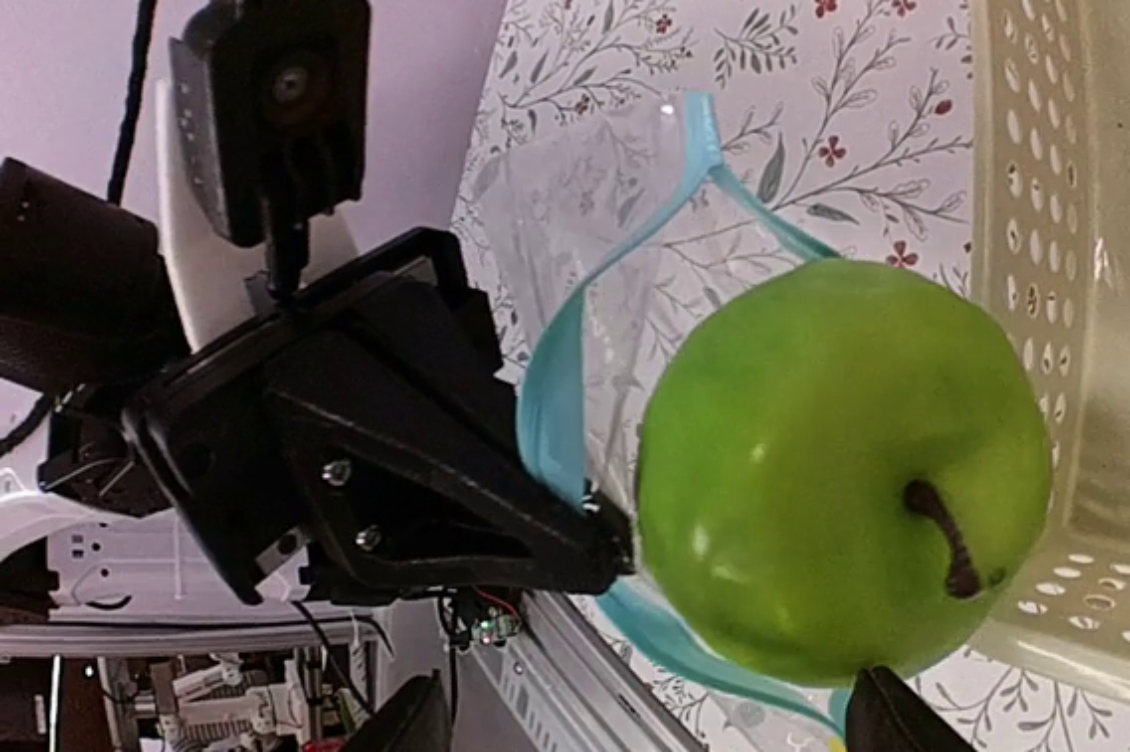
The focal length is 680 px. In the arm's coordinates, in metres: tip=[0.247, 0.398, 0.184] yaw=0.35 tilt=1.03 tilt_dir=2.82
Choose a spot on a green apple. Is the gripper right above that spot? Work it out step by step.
Green apple: at (846, 472)
Going straight down, the gripper lands at: (732, 681)
Offset right in the image: about 0.020 m
Offset up in the image: about 0.035 m
Image right, in the arm's axes = (cos(yaw), sin(yaw)) = (cos(0.35), sin(0.35)) = (0.939, 0.343)
Image up, in the arm's axes = (-sin(yaw), cos(yaw)) = (-0.343, 0.939)
Move = offset right * image right + offset up * image up = 0.020 * (0.939, 0.343) + 0.035 * (-0.343, 0.939) = (0.007, 0.040) m
New position = tip + move = (0.247, 0.398) + (0.007, 0.040) = (0.254, 0.438) m
Length of the move = sqrt(0.007^2 + 0.040^2) = 0.041 m
Lined up (within 0.02 m)? 0.041 >= 0.02, so no
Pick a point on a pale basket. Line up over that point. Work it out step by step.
Pale basket: at (1125, 6)
Going straight down, the gripper lands at: (732, 681)
Offset right in the image: about 0.058 m
Offset up in the image: about 0.182 m
Image right, in the arm's axes = (cos(yaw), sin(yaw)) = (cos(0.35), sin(0.35)) = (0.939, 0.343)
Image up, in the arm's axes = (-sin(yaw), cos(yaw)) = (-0.343, 0.939)
Move = offset right * image right + offset up * image up = 0.058 * (0.939, 0.343) + 0.182 * (-0.343, 0.939) = (-0.008, 0.191) m
New position = tip + move = (0.247, 0.398) + (-0.008, 0.191) = (0.239, 0.589) m
Length of the move = sqrt((-0.008)^2 + 0.191^2) = 0.191 m
Lined up before moving (within 0.02 m)? 0.191 >= 0.02, so no
